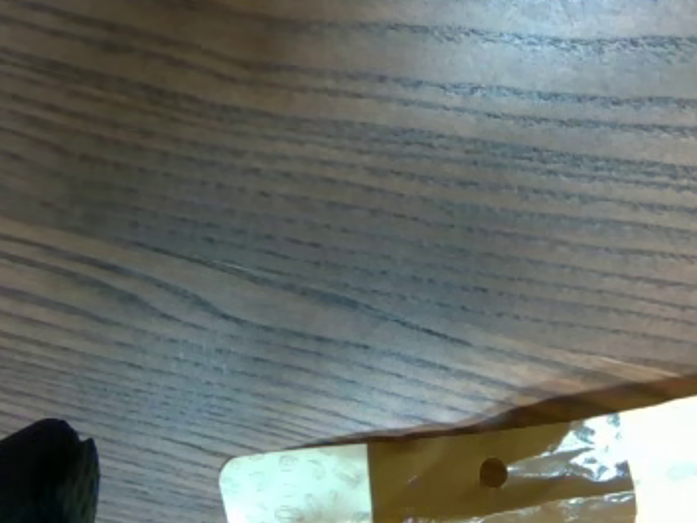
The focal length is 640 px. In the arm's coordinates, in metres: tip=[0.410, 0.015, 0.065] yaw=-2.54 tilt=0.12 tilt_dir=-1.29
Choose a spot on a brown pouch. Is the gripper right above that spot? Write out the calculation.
Brown pouch: at (585, 500)
Going straight down, the gripper lands at: (378, 271)
Offset right in the image ≈ 0.055 m
Offset up in the image ≈ -0.061 m
Image right, in the arm's axes = (cos(yaw), sin(yaw)) = (cos(-2.54), sin(-2.54)) = (-0.824, -0.566)
Image up, in the arm's axes = (-sin(yaw), cos(yaw)) = (0.566, -0.824)
Move = offset right × image right + offset up × image up = 0.055 × (-0.824, -0.566) + (-0.061) × (0.566, -0.824) = (-0.080, 0.019) m
New position = tip + move = (0.410, 0.015) + (-0.080, 0.019) = (0.330, 0.034) m
Distance to move = √((-0.080)² + 0.019²) = 0.082 m
Lined up (within 0.02 m)? 0.082 ≥ 0.02, so no
